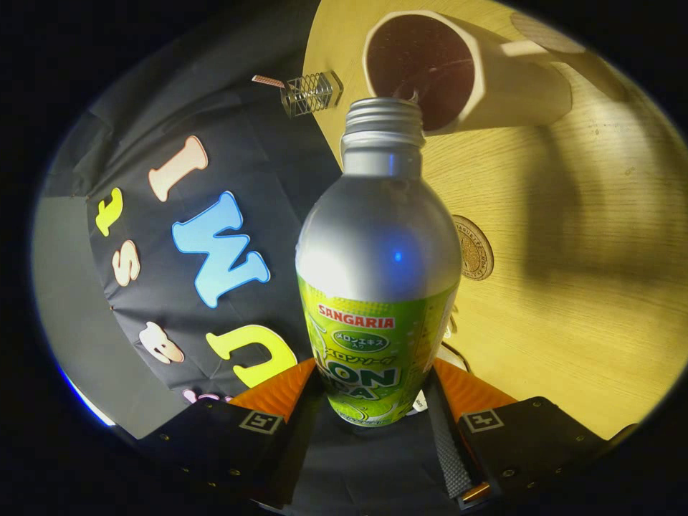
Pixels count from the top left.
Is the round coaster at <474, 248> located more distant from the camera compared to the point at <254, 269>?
no
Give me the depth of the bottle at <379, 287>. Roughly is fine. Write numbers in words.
seven centimetres
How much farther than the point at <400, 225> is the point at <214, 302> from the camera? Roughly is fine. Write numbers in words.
sixty-six centimetres
